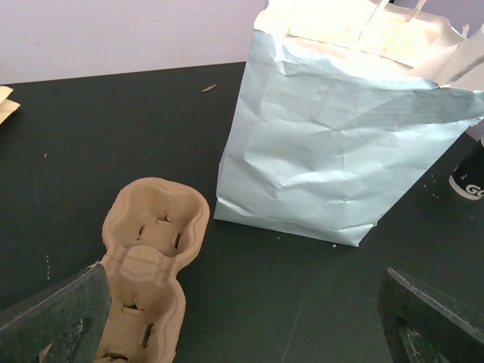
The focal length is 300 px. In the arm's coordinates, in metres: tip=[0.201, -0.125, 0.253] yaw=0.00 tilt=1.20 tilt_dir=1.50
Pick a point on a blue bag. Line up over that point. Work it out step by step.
Blue bag: at (333, 151)
Spot straight below the gripper: below the image
Gap right in the image: about 0.092 m
Gap up in the image: about 0.162 m
Image right, in the arm's axes = (cos(yaw), sin(yaw)) = (cos(0.00), sin(0.00)) = (1.000, 0.000)
Image up, in the arm's axes = (-sin(yaw), cos(yaw)) = (0.000, 1.000)
Move = gap right * image right + gap up * image up = 0.092 * (1.000, 0.000) + 0.162 * (0.000, 1.000) = (0.092, 0.162) m
Target = tip + move = (0.201, -0.125) + (0.092, 0.162) = (0.293, 0.037) m
Distance to move = sqrt(0.092^2 + 0.162^2) = 0.186 m
Lined up before the move (within 0.02 m)? 0.186 >= 0.02, so no
